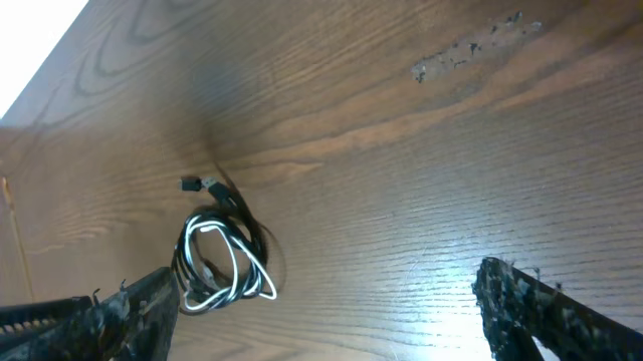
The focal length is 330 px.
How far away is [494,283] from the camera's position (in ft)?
0.271

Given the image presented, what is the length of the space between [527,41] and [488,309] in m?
0.188

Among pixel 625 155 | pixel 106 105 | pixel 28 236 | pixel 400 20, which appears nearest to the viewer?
pixel 625 155

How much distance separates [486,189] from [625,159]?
7.4 centimetres

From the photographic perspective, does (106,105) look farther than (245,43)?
Yes

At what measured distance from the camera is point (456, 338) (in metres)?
0.250

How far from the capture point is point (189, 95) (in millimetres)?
389

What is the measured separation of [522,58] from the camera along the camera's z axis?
20.4 centimetres

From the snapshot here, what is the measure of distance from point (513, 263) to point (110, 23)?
0.572m

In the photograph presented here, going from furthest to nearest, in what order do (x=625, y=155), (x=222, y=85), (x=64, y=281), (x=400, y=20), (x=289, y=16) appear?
(x=64, y=281)
(x=222, y=85)
(x=289, y=16)
(x=400, y=20)
(x=625, y=155)

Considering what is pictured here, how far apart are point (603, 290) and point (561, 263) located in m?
0.025

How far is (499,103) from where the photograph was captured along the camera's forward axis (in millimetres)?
214

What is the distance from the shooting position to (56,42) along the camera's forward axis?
56.6 cm

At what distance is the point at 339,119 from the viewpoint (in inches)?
11.11

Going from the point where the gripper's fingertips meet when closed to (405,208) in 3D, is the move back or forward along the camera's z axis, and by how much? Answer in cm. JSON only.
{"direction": "forward", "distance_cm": 16.5}

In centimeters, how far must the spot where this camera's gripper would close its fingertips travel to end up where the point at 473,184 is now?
17.7

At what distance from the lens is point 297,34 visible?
0.294m

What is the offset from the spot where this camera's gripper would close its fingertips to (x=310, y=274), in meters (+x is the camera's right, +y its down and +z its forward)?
(-0.007, 0.059, 0.226)

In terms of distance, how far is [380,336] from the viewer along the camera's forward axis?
287 mm

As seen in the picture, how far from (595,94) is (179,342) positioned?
54.6 cm

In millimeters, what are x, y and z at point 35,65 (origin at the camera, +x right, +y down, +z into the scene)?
(-540, -217, 617)

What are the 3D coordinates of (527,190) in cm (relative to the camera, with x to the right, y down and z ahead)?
(13.7, 0.7, 21.2)

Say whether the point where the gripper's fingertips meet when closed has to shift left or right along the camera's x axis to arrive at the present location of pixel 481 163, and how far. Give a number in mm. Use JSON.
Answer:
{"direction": "right", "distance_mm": 113}

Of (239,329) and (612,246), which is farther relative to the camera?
(239,329)

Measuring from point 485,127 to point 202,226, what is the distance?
0.309 metres

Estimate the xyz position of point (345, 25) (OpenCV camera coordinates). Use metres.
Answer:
(0.022, -0.127, 0.268)

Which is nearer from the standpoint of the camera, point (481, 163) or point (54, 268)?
point (481, 163)
